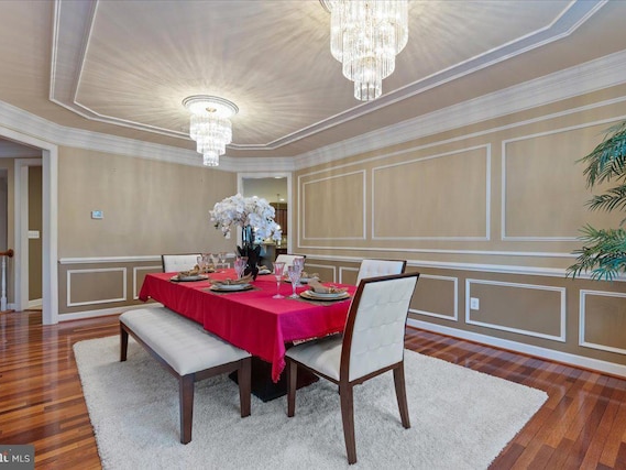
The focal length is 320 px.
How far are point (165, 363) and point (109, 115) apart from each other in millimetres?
3039

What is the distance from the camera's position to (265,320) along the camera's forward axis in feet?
5.43

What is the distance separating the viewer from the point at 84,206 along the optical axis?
426 cm

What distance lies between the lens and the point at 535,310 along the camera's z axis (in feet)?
9.60

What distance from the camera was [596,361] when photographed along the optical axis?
102 inches

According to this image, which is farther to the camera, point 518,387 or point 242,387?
point 518,387

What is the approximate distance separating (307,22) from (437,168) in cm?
223

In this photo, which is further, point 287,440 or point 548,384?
point 548,384

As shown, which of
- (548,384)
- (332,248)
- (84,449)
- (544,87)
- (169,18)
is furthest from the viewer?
(332,248)

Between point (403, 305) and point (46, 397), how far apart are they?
2407 millimetres

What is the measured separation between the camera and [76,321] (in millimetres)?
4059

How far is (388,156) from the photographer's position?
4149mm

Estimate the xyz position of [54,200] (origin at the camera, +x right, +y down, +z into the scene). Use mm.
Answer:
(-3211, -424, 3998)

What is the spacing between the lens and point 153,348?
2022mm

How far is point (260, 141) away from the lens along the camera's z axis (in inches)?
186

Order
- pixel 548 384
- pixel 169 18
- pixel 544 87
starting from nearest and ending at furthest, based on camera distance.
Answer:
pixel 169 18 → pixel 548 384 → pixel 544 87

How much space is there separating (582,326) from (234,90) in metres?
3.62

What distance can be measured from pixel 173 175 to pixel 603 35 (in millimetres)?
5042

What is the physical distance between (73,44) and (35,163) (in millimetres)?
3505

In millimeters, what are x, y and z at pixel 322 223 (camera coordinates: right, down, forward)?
(154, -176, 5154)

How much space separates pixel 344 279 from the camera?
15.4ft

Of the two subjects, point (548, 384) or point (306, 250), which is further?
point (306, 250)

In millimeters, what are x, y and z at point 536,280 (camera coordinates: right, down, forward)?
(1991, 402, 2913)
